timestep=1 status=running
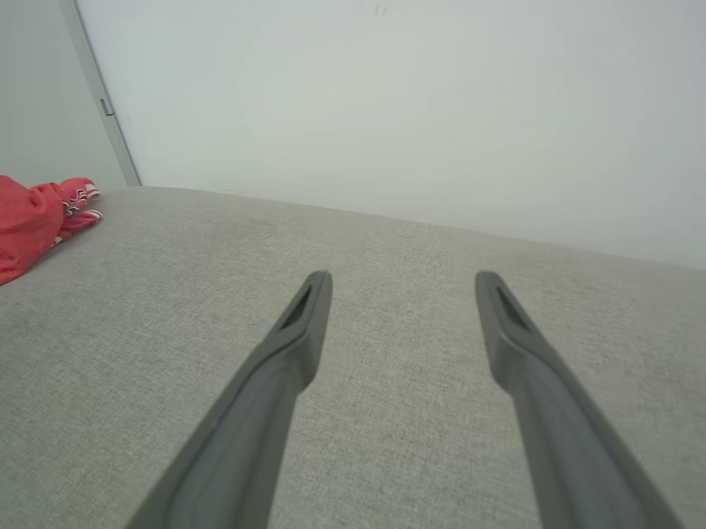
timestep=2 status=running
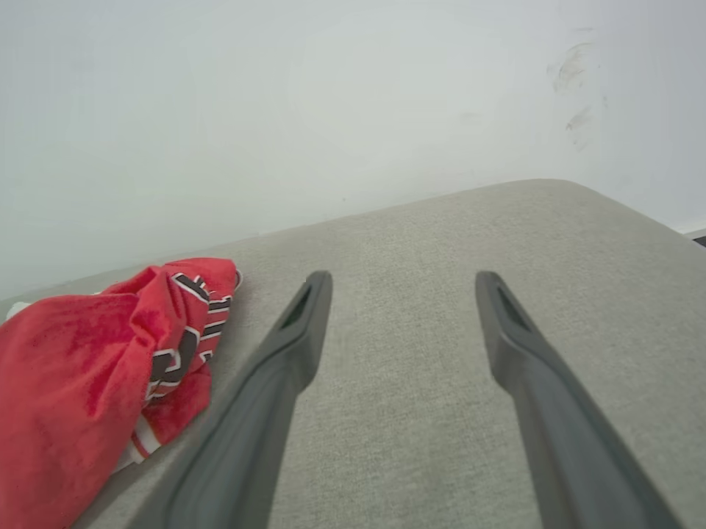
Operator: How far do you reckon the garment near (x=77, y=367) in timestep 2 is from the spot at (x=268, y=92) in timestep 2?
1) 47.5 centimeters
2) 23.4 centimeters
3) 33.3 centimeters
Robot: 1) 47.5 centimeters
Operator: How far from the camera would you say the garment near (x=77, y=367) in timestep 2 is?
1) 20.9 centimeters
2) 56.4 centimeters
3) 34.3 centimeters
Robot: 1) 20.9 centimeters
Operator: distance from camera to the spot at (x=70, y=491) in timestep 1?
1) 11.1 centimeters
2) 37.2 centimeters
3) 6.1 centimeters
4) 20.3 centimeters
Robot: 4) 20.3 centimeters
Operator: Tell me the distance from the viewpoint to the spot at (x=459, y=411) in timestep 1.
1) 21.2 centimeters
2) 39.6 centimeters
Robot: 1) 21.2 centimeters
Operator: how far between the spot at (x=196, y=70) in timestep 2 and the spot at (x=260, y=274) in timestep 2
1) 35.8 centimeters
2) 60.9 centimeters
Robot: 1) 35.8 centimeters
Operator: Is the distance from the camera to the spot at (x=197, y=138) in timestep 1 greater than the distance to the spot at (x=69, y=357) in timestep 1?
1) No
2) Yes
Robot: 2) Yes
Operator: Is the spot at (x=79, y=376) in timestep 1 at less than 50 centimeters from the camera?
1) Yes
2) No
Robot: 1) Yes
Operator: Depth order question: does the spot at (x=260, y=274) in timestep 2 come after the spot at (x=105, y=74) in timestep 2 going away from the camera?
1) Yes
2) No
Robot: 2) No
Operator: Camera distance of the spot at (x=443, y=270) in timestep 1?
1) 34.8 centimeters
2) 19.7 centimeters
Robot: 1) 34.8 centimeters
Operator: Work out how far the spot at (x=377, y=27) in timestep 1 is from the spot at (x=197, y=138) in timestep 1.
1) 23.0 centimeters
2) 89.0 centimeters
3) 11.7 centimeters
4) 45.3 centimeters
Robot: 4) 45.3 centimeters
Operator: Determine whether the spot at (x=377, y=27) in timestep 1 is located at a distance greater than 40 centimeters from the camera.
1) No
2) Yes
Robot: 2) Yes
